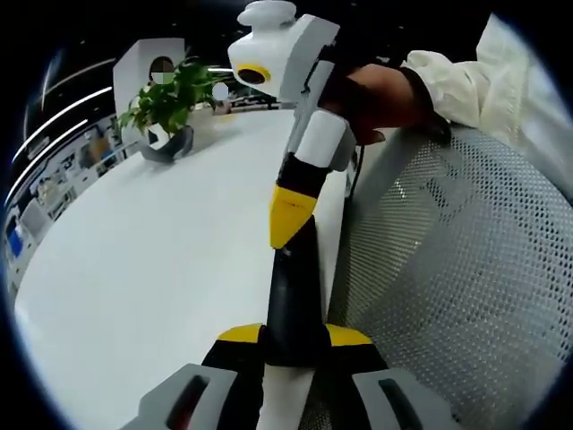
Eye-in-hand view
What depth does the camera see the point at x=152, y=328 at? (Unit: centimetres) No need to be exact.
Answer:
It's about 11 centimetres away.
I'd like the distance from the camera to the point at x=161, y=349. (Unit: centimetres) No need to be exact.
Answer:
Close to 10 centimetres.
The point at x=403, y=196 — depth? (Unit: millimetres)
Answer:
Depth: 145 millimetres.
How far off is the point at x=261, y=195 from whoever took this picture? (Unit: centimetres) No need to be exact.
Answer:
Estimated at 26 centimetres.
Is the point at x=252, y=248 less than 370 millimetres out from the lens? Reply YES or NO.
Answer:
YES
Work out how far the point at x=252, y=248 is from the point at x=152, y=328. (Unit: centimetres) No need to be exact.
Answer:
Roughly 13 centimetres.
